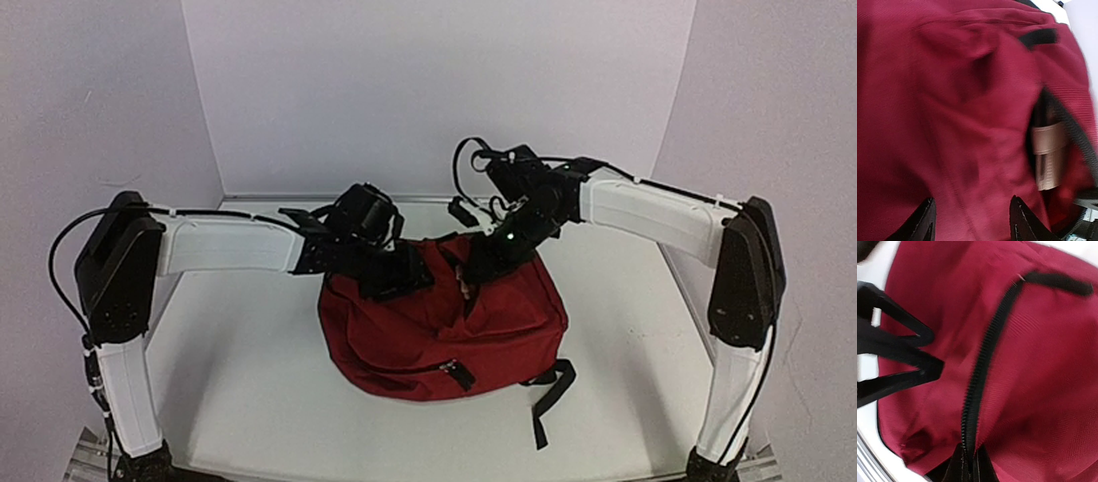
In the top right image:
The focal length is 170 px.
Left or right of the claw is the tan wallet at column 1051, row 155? Right.
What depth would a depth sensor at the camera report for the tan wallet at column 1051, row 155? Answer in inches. 4.5 inches.
